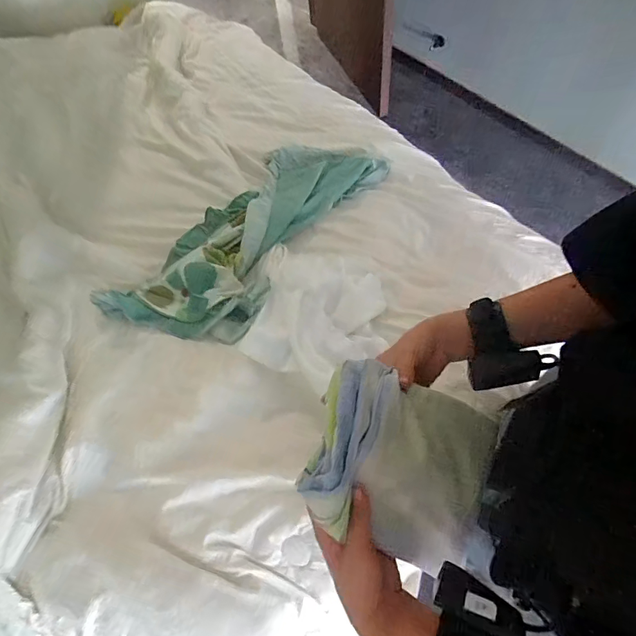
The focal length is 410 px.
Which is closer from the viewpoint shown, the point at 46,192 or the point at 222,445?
the point at 222,445

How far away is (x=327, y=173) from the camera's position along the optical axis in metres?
1.02

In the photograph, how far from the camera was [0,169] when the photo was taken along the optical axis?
1.02 metres

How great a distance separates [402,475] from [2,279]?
1.02 m

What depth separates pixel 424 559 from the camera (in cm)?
38.5

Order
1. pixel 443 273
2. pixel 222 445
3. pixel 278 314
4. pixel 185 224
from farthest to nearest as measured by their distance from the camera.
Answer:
pixel 185 224 → pixel 443 273 → pixel 278 314 → pixel 222 445

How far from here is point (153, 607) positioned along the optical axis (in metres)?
0.55

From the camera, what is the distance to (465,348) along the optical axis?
1.487 ft

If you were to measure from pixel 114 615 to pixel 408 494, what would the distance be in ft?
1.47

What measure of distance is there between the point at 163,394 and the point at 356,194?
617 millimetres

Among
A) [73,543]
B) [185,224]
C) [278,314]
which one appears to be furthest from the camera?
[185,224]

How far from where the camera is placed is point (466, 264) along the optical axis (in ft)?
2.94

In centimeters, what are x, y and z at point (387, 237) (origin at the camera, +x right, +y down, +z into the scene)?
(15.9, -18.2, 93.6)

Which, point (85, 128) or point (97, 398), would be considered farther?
point (85, 128)

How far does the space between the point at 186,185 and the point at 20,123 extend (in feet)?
1.48

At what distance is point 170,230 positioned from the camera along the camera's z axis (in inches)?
39.49

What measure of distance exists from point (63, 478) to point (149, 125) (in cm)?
87.8

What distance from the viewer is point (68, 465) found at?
2.138 feet

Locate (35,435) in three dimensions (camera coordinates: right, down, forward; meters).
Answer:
(-0.450, 0.187, 0.658)

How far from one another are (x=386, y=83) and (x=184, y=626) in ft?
6.24

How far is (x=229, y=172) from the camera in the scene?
3.339 ft

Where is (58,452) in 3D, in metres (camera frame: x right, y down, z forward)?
(-0.414, 0.215, 0.658)

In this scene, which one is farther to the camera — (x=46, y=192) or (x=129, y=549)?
(x=46, y=192)
